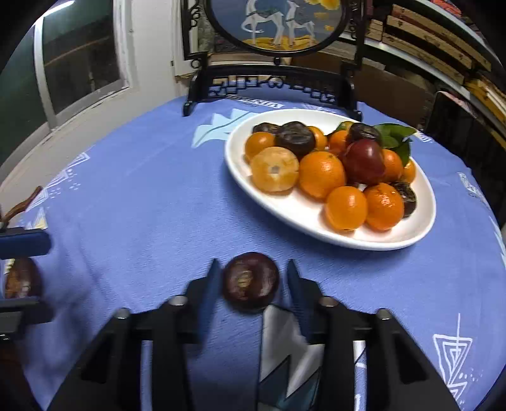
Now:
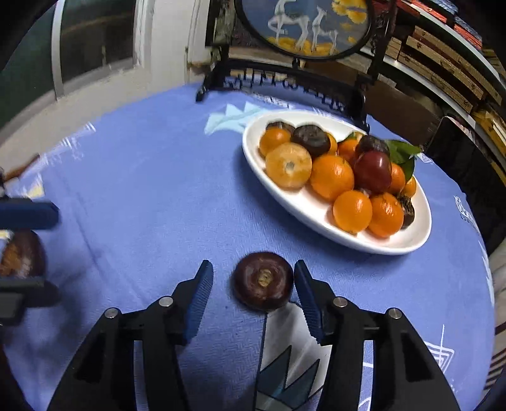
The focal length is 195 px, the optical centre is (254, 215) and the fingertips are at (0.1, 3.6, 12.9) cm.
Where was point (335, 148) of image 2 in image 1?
[324, 143]
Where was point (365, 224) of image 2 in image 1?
[360, 220]
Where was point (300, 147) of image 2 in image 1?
[282, 149]
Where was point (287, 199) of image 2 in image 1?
[272, 206]
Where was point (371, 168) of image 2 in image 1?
[361, 159]
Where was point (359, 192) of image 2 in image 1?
[351, 187]
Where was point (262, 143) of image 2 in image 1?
[246, 149]
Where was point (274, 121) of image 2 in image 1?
[259, 124]
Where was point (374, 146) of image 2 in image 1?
[363, 134]
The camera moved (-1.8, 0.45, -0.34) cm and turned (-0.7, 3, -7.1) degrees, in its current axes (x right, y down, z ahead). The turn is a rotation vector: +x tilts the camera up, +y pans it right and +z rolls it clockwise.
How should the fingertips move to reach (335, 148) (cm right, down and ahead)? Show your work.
Same point in image 1: (324, 143)
Lens distortion: too large to triangulate
Estimated depth ≈ 21.5 cm
Right of the camera ≈ 9.9 cm
Down from the camera ≈ -8.3 cm
From the fingertips = (right, down, depth) - fingertips = (9.9, -8.3, 21.5) - (0.1, 3.6, 12.9) = (9.8, -11.9, 8.6) cm
Would closing now pinch that exact spot? no
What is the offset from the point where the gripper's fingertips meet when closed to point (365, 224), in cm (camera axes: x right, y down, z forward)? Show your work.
Same point in image 1: (360, 220)
Lens distortion: too large to triangulate
Estimated depth ≈ 14.5 cm
Right of the camera ≈ 9.3 cm
Down from the camera ≈ 0.7 cm
From the fingertips = (right, down, depth) - fingertips = (9.3, 0.7, 14.5) - (0.1, 3.6, 12.9) = (9.2, -2.9, 1.6) cm
Would closing now pinch that exact spot? no
